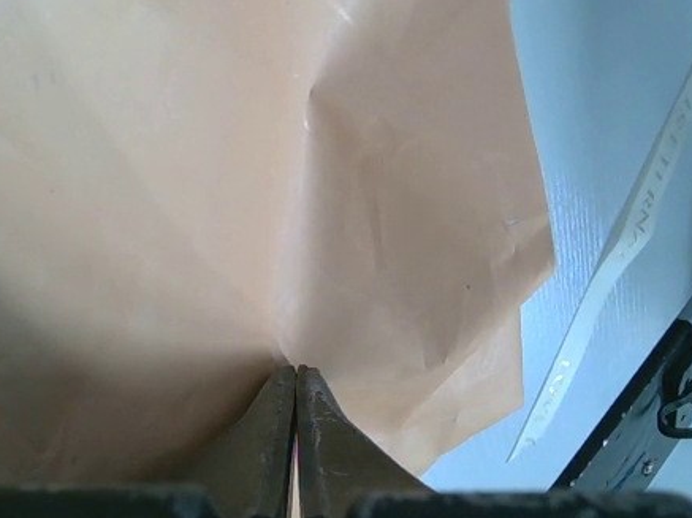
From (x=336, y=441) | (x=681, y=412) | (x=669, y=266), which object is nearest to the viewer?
(x=336, y=441)

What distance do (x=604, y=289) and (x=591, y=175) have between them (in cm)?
6.8

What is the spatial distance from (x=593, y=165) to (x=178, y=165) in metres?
0.178

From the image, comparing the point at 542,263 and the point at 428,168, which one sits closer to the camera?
the point at 428,168

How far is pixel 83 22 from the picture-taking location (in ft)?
0.310

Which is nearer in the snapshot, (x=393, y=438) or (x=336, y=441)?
(x=336, y=441)

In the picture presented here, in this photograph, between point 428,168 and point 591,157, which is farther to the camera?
point 591,157

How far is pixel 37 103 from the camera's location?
3.62 inches

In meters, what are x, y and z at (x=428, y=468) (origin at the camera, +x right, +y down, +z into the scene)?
(0.029, 0.075, 0.219)

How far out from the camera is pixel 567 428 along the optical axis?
0.311m

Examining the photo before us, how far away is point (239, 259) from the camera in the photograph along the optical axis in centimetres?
12.8

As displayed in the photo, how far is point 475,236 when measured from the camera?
7.22 inches

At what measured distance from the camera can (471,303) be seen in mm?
189

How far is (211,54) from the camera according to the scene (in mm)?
112

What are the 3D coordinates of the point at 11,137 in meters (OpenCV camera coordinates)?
(-0.050, -0.018, 0.090)

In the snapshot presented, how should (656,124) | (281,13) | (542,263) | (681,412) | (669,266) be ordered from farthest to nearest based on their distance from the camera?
(681,412) > (669,266) > (656,124) > (542,263) > (281,13)

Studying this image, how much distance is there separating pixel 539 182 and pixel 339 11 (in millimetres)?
109

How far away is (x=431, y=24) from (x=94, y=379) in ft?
0.363

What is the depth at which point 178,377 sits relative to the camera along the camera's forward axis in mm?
124

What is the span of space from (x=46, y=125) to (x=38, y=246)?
19 millimetres

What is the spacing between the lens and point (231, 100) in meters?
0.117

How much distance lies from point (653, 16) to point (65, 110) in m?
0.219

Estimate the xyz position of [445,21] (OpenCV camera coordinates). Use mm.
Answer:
(24, -57, 156)
